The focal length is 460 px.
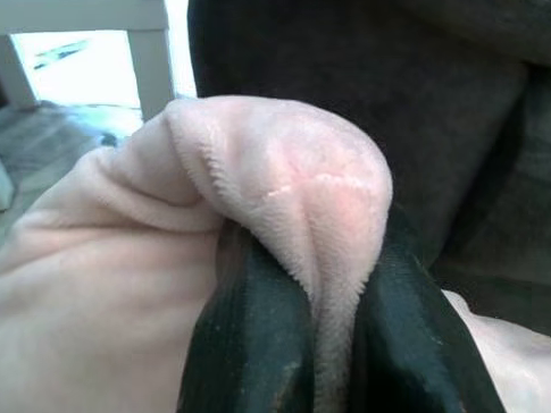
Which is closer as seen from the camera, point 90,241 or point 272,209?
point 272,209

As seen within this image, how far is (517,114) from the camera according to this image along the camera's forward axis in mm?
295

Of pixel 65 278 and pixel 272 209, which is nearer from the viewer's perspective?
pixel 272 209

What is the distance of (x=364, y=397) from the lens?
0.197 feet

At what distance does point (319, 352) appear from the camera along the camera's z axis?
0.063 meters

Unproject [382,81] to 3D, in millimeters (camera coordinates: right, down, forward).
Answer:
(67, -79, 284)

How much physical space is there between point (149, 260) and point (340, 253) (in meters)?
0.062

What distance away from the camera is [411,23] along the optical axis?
24.8 cm

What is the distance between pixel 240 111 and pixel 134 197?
3.9cm

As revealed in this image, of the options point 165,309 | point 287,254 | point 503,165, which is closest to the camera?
point 287,254

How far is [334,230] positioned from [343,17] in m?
0.219

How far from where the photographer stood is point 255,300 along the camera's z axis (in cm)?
5.8

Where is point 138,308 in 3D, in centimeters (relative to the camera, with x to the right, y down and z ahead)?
(-3.2, 2.4, 10.9)

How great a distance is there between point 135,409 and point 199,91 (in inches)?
10.29

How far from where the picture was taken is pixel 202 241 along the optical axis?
0.109m

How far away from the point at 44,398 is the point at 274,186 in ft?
0.290

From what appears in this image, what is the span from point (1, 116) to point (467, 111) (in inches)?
35.42

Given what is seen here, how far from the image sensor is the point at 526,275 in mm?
385

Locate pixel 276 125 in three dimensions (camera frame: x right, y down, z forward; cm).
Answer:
(0.0, -1.3, 7.4)

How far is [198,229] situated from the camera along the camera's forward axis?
0.106 meters

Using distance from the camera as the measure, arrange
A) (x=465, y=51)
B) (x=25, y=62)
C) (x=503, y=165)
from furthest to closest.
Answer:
(x=25, y=62) > (x=503, y=165) > (x=465, y=51)

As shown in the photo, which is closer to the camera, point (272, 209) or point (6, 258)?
point (272, 209)

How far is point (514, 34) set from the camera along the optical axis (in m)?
0.230
